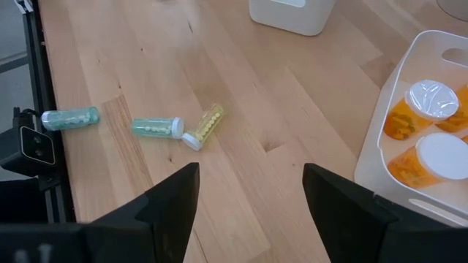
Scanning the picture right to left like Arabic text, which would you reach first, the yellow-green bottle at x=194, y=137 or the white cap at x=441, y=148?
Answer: the white cap
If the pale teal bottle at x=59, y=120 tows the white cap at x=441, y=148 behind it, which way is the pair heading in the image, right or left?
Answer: left
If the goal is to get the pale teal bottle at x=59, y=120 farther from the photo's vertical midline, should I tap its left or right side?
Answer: right
